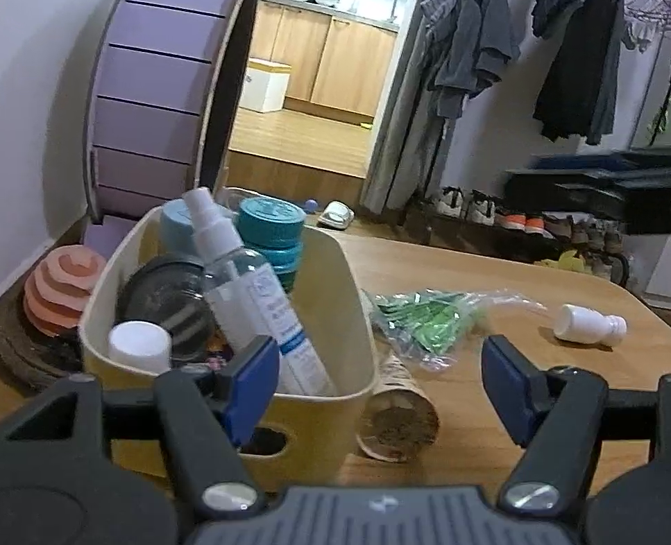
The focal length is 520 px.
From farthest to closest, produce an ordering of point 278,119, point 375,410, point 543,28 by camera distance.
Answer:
point 278,119, point 543,28, point 375,410

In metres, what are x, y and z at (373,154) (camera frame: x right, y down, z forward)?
(0.162, -0.505, 2.185)

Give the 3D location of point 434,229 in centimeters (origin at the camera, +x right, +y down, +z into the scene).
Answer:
(40.9, -17.6, 212.2)

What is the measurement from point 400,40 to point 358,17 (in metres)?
1.496

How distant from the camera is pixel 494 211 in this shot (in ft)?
6.783

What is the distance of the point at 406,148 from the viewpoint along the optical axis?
2.075m

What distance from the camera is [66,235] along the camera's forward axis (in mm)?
1343

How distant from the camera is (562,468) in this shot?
66 millimetres

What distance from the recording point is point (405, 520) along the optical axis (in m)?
0.059

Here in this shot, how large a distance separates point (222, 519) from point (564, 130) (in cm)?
224.5

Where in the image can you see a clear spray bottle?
(249, 294)

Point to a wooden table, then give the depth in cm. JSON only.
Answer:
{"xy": [527, 273], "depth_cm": 61.0}

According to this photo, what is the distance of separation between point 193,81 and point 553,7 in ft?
4.876

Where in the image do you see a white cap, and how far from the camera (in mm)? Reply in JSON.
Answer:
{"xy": [139, 346], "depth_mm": 224}

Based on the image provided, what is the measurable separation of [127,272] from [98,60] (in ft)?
2.949

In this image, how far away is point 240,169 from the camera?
223.6cm

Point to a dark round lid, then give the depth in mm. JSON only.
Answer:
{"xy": [166, 301], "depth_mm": 270}

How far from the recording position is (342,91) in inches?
138.46

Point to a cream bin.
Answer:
(221, 349)

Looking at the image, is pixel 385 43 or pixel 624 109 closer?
pixel 624 109

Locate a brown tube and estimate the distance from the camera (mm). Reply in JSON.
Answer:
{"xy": [398, 426], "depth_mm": 275}

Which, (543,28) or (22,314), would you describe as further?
(543,28)

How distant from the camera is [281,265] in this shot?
1.096 ft
